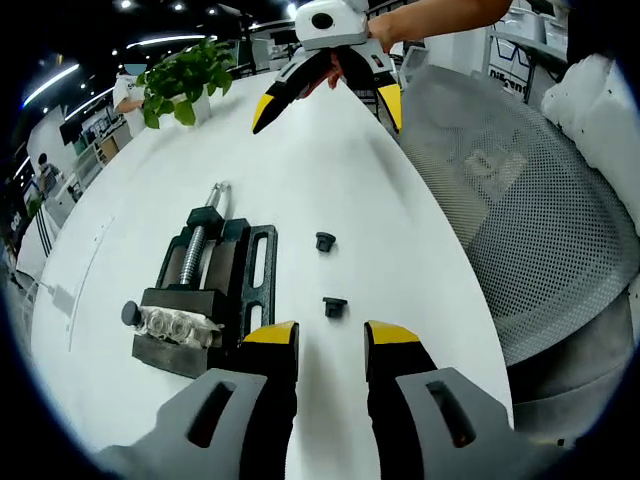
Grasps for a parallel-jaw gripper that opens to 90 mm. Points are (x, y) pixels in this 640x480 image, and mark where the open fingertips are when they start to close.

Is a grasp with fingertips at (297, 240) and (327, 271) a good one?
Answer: No

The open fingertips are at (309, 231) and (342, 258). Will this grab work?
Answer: Yes

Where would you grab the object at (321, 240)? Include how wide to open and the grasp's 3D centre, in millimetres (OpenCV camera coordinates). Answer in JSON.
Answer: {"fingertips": [[324, 262], [327, 231]], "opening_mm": 35, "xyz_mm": [-1, 12, 193]}

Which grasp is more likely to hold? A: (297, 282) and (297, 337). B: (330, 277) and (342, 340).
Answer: B

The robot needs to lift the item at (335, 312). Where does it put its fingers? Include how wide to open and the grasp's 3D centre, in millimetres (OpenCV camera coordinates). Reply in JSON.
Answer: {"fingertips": [[332, 287], [338, 329]], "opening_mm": 35, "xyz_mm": [6, 57, 155]}

